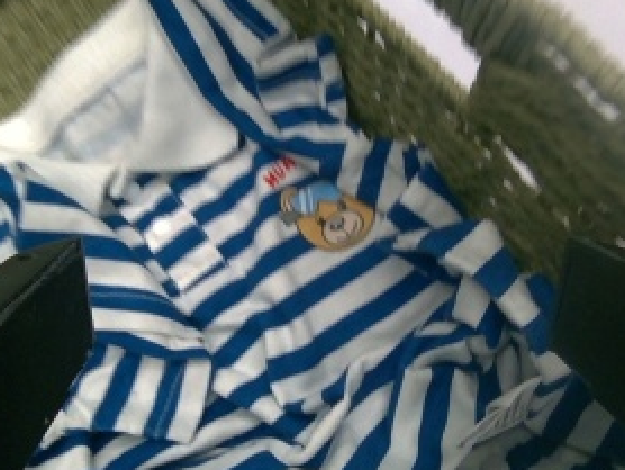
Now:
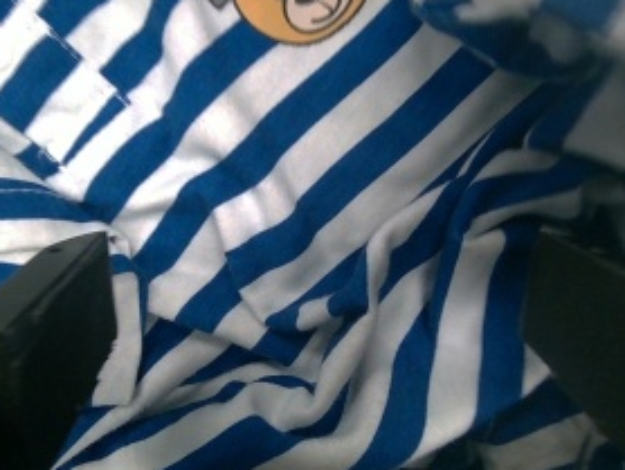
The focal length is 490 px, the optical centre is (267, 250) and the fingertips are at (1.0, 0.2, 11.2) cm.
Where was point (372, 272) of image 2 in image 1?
[349, 380]
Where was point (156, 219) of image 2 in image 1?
[229, 334]
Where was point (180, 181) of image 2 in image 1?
[248, 313]
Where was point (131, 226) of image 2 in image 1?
[214, 335]
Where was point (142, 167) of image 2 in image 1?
[228, 302]
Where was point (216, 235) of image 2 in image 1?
[263, 348]
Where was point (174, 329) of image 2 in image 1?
[226, 404]
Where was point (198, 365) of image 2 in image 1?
[237, 432]
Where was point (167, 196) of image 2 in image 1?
[238, 321]
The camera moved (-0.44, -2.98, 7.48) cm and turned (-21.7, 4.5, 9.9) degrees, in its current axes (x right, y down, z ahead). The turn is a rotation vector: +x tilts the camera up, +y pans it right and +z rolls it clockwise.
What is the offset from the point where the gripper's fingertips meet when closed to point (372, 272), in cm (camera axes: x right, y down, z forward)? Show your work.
Same point in image 1: (349, 380)
Lens distortion: small
With the camera's turn undone = (349, 380) rotated by (21.7, -4.5, -9.9) degrees = (313, 179)
Parallax in y = 179 - 272 = -93 px
Pixels from centre = 179 - 250 = -71 px
Depth = (focal length * move down - pixels from centre * move ahead) / parallax = (490 * (-2.98) - (-71) * 7.48) / (-93) = (-1460.2 - (-531.08)) / (-93) = -929.12 / (-93) = 10.0 cm
Right of the camera = (x - centre x) * depth / focal length = (372 - 267) * 10.0 / 490 = 2.1 cm
Down from the camera = (y - centre y) * depth / focal length = (272 - 250) * 10.0 / 490 = 0.4 cm
From the fingertips = (right, down, depth) - fingertips = (2.1, 0.4, 10.0) - (1.0, 0.2, 11.2) = (1.1, 0.2, -1.2) cm
Would the fingertips close on that exact spot? yes
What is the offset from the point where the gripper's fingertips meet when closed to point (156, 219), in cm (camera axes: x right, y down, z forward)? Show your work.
Same point in image 1: (229, 334)
Lens distortion: small
With the camera's turn undone = (229, 334) rotated by (21.7, -4.5, -9.9) degrees = (188, 156)
Parallax in y = 156 - 219 = -63 px
Pixels from centre = 156 - 250 = -94 px
Depth = (focal length * move down - pixels from centre * move ahead) / parallax = (490 * (-2.98) - (-94) * 7.48) / (-63) = (-1460.2 - (-703.12)) / (-63) = -757.08 / (-63) = 12.0 cm
Right of the camera = (x - centre x) * depth / focal length = (156 - 267) * 12.0 / 490 = -2.7 cm
Down from the camera = (y - centre y) * depth / focal length = (219 - 250) * 12.0 / 490 = -0.8 cm
From the fingertips = (right, down, depth) - fingertips = (-2.7, -0.8, 12.0) - (1.0, 0.2, 11.2) = (-3.7, -1.0, 0.8) cm
Would the fingertips close on that exact spot? maybe
